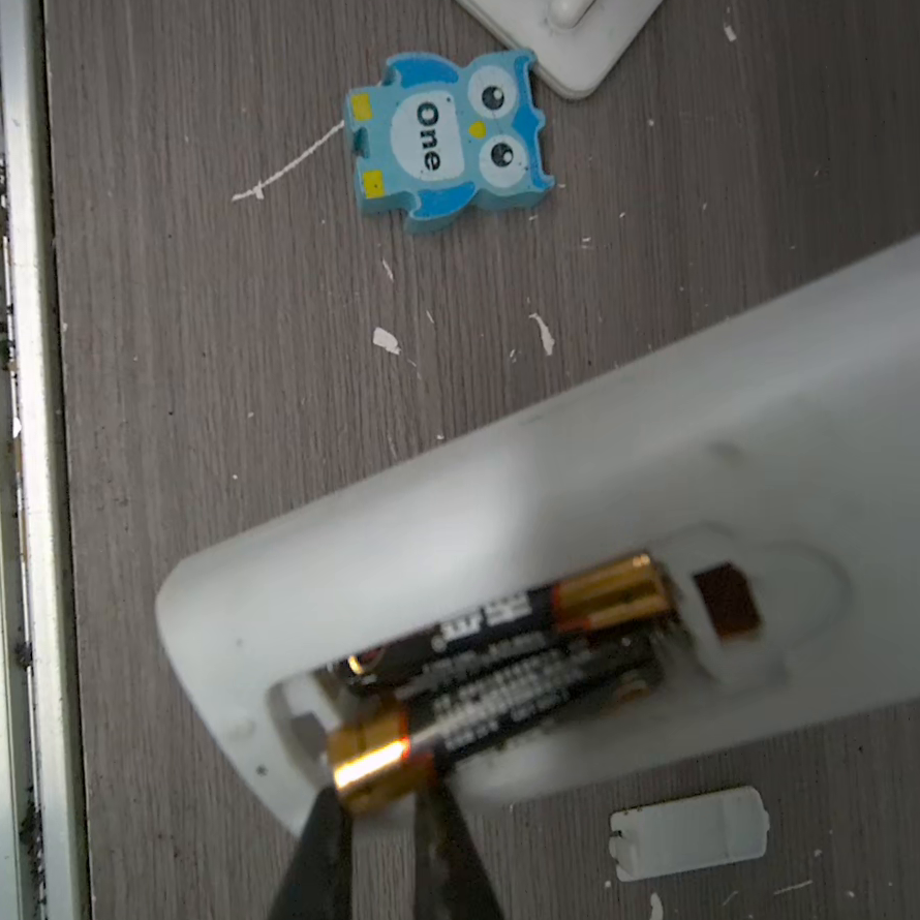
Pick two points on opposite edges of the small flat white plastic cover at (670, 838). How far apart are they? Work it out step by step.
Real span ≈ 6.6 cm
Endpoints: (607, 851), (770, 818)
Apparent span = √((770 − 607)² + (851 − 818)²) = 166 px
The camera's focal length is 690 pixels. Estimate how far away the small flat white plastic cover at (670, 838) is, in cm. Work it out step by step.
Distance = focal length × real span ÷ apparent span = 690 × 6.6 ÷ 166 = 27.4 cm
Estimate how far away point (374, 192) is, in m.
0.241
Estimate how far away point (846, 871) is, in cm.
27.7
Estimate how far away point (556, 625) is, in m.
0.083
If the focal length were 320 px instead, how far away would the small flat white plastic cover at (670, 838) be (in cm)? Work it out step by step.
Distance = focal length × real span ÷ apparent span = 320 × 6.6 ÷ 166 = 12.7 cm
